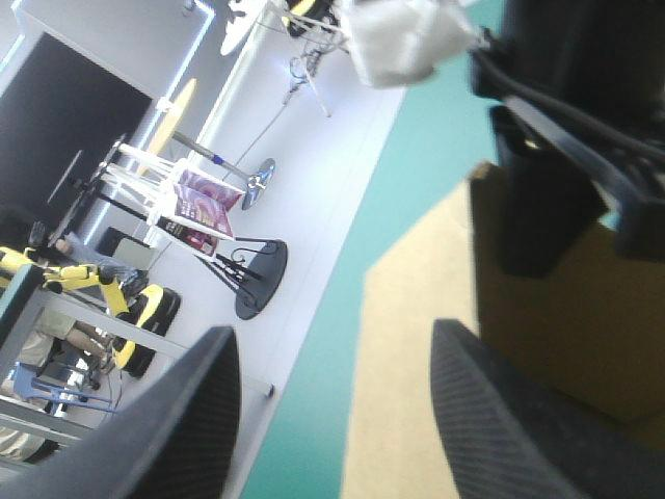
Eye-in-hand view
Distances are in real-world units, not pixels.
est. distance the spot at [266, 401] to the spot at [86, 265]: 2.03 m
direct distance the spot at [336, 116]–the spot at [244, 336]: 1.32 m
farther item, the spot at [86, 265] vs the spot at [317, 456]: The spot at [86, 265]
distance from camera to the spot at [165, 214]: 2.33 m
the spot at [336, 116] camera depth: 2.96 m
